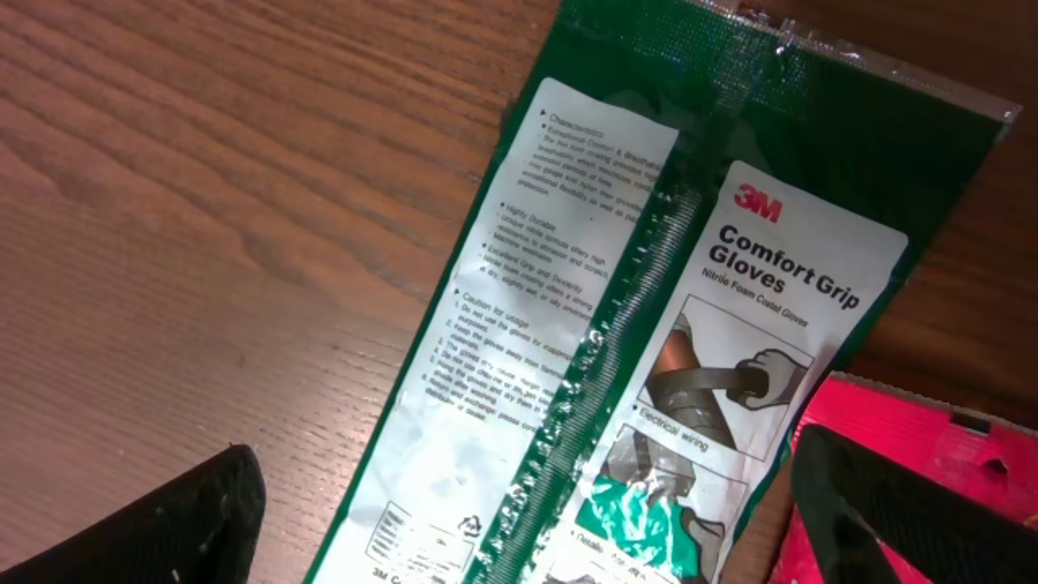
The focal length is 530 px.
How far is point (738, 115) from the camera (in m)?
0.164
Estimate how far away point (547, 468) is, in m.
0.176
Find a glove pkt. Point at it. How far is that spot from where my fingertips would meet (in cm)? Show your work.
Where the fingertips would meet: at (513, 483), depth ~ 9.5 cm
Glove pkt: at (649, 326), depth ~ 16.9 cm
Ahead = object depth - fingertip depth = 16.9 - 9.5 = 7.4 cm
Right of the fingertips ~ 4.4 cm
Down from the fingertips ~ -2.3 cm
Distance = sqrt(ahead**2 + right**2 + down**2) = sqrt(7.4**2 + 4.4**2 + (-2.3)**2) = 8.9 cm
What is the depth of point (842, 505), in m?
0.081
